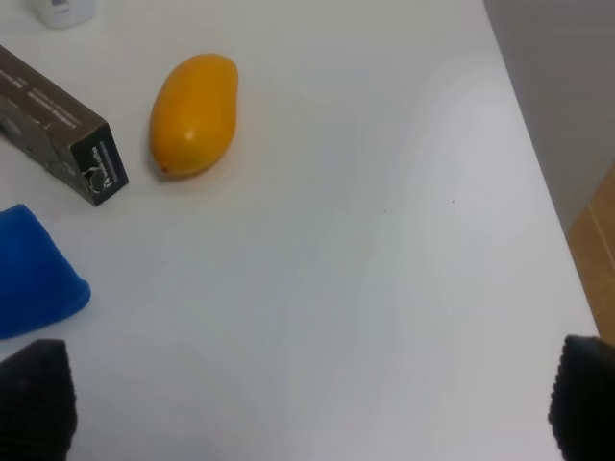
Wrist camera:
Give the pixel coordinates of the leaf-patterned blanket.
Not in view.

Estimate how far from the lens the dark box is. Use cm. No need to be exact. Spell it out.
Forty-one centimetres.

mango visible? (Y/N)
Y.

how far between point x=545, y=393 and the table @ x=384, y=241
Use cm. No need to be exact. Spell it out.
Fifteen centimetres.

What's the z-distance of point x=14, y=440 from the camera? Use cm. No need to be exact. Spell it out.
Ten centimetres.

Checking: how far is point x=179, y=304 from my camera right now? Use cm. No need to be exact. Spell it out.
Forty-one centimetres.

